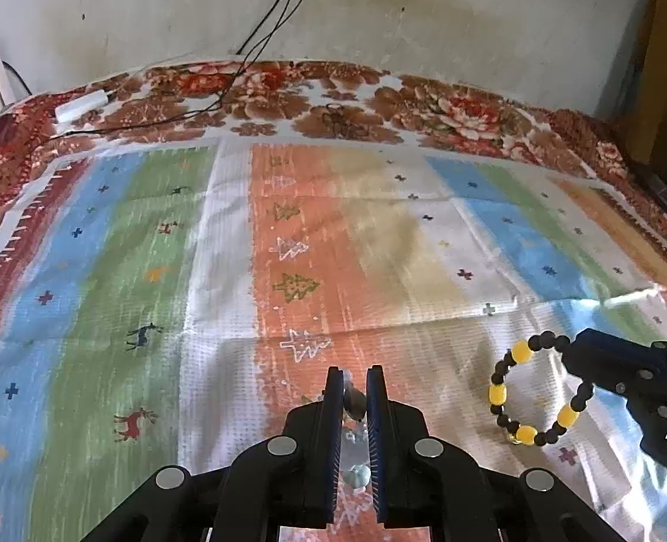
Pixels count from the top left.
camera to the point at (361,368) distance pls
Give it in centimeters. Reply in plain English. The z-distance from the camera to the point at (361,368) is 28.8 centimeters.
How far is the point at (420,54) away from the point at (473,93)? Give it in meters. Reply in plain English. The distance separating the point at (420,54) and the point at (473,93) is roughly 0.194 meters.
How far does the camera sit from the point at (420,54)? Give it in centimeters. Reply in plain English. The z-distance from the camera to the point at (420,54) is 87.0 centimeters.
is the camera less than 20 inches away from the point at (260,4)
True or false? False.
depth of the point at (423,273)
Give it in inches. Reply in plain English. The point at (423,273) lies at roughly 15.1 inches from the camera.
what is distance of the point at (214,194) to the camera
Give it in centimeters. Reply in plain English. Along the camera's viewing axis, the point at (214,194) is 45.6 centimeters out.
